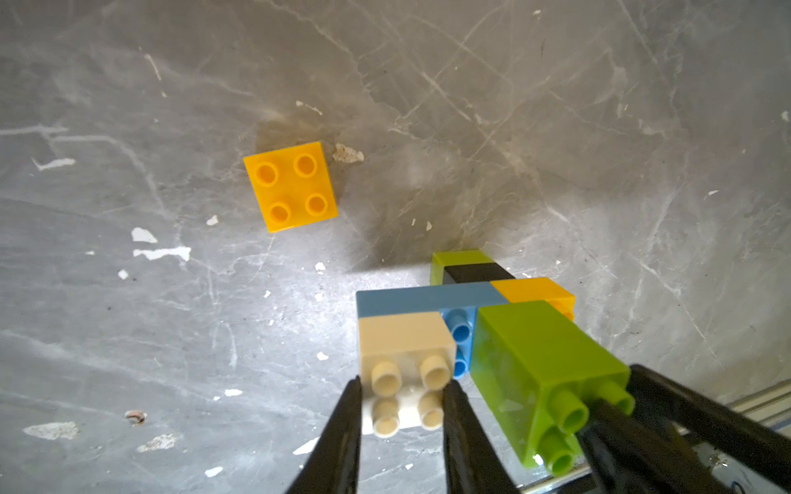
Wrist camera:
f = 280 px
Which way, right or left in the camera view, would the long blue brick at x=457, y=301 need to slide to close the horizontal gap with the yellow lego brick at x=289, y=177? Left
Scanning the photo from the right edge inward, does the long blue brick at x=457, y=301 show up earlier than the yellow lego brick at x=289, y=177? Yes
Because of the lime green brick at x=542, y=371, which side of the frame is the safe lane, left or right? Left
